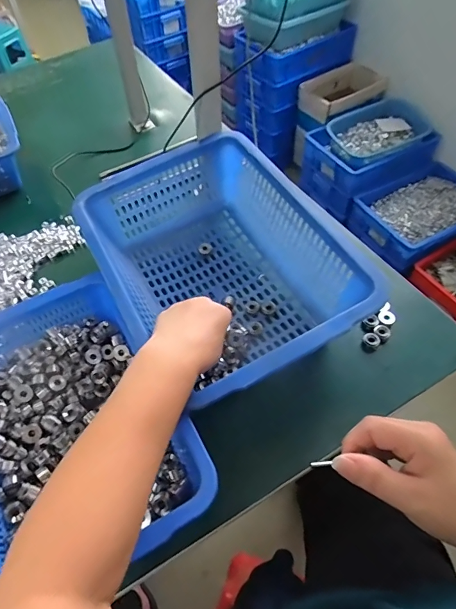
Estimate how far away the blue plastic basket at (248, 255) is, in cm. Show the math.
Opposite edges: (170, 150), (288, 365)
Physical size ≈ 32.8 cm
Size in the image = √((288 − 170)² + (365 − 150)²) = 245 px
Focal length ≈ 400 px
Depth = focal length × physical size ÷ size in the image = 400 × 32.8 ÷ 245 = 53.6 cm
